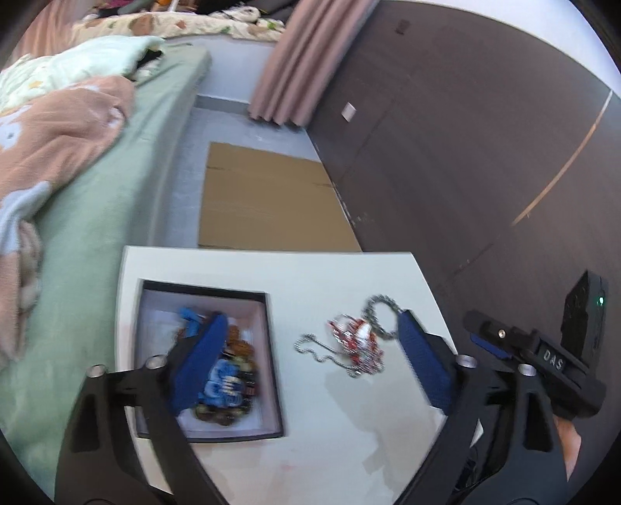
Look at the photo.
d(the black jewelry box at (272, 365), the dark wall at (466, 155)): 817 mm
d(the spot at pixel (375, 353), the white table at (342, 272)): 117 mm
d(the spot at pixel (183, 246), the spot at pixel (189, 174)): 398 mm
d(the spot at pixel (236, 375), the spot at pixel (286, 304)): 107 mm
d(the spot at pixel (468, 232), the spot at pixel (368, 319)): 558 mm
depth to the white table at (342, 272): 323 mm
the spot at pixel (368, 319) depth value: 295 mm
